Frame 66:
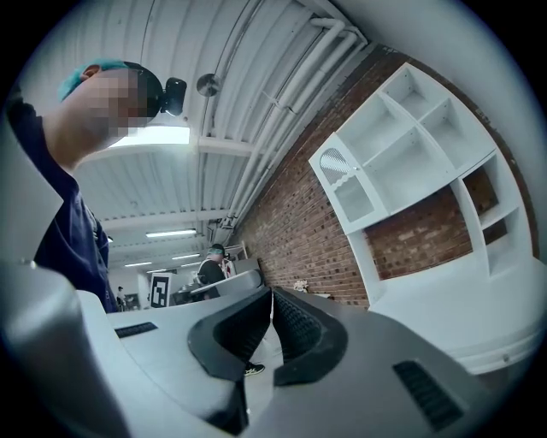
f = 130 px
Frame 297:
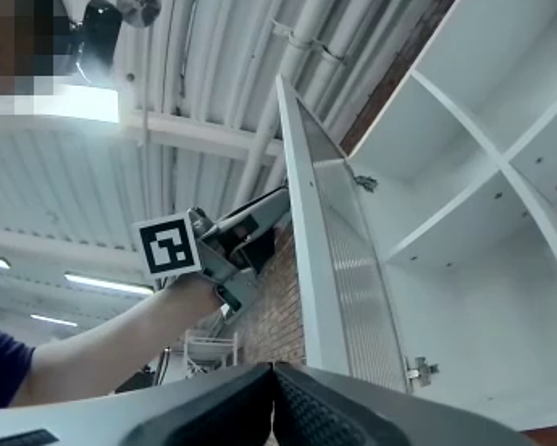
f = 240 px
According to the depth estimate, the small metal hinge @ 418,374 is 0.33 m from the camera.
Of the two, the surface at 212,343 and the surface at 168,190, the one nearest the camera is the surface at 168,190.
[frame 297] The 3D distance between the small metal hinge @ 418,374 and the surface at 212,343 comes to 2.83 m.
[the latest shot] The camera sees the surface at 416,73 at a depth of 0.44 m.
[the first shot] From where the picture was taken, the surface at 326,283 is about 1.30 m away.
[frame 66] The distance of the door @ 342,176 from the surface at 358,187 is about 0.13 m.
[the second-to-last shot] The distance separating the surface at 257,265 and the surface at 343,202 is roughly 2.22 m.
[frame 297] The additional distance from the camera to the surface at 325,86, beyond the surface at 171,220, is 0.81 m.
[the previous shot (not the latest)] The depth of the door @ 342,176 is 0.76 m.
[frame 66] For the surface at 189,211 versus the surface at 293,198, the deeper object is the surface at 189,211.
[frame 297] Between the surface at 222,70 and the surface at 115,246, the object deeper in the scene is the surface at 115,246.
